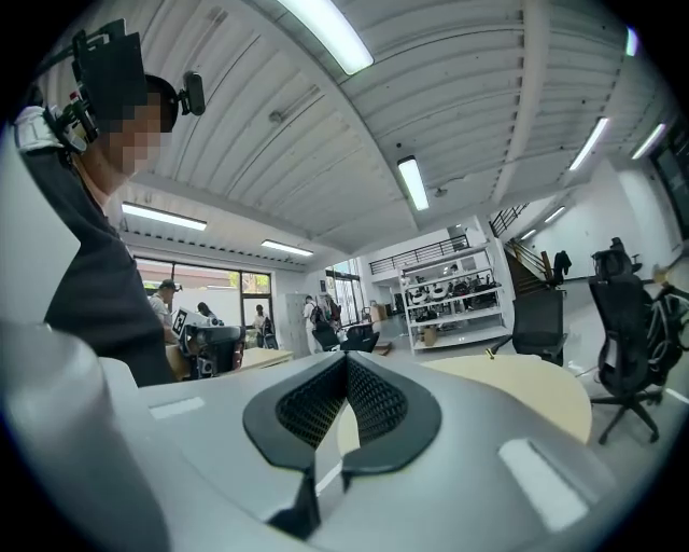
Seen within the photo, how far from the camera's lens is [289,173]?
5.780ft

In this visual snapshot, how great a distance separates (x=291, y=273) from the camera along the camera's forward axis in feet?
16.652

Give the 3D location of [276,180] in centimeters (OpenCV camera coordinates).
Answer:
(-90.7, -117.2, 182.8)

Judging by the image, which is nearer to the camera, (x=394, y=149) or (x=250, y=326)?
(x=394, y=149)

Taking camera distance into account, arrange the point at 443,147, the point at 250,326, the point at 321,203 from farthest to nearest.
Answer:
the point at 250,326, the point at 321,203, the point at 443,147

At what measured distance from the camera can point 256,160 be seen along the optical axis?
4.769 feet

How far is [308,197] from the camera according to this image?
229.5 cm

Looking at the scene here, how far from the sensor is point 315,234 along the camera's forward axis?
342.3 centimetres

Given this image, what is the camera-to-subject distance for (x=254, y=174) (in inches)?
64.39

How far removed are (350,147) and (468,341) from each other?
3.637 metres

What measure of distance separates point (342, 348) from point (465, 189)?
11.097ft

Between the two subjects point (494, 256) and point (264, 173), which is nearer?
point (264, 173)

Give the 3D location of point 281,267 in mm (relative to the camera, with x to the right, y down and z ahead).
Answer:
(-1989, -122, 4743)

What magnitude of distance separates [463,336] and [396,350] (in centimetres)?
150.3

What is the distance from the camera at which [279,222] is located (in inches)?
105.15

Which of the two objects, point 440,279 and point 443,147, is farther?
point 440,279

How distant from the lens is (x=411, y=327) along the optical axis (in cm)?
317.6

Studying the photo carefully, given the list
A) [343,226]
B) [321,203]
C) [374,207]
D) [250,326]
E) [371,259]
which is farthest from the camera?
[371,259]

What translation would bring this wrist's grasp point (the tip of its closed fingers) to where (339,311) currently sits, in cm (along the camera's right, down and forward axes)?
(-25.8, 139.7, 580.1)

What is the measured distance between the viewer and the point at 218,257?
3.214 m

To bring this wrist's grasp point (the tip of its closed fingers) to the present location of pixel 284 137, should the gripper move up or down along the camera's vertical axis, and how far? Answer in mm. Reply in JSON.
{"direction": "up", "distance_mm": 1395}

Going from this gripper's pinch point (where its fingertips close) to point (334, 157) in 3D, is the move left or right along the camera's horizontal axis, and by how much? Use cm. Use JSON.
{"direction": "left", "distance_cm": 14.0}

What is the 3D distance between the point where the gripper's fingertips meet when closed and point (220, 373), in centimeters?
33.3

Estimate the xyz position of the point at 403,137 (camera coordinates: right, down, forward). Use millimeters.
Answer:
(634, -1512, 1465)

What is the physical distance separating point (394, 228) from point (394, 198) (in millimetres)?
1169

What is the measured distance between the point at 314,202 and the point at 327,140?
3.540 feet

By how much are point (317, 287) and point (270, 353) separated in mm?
3929
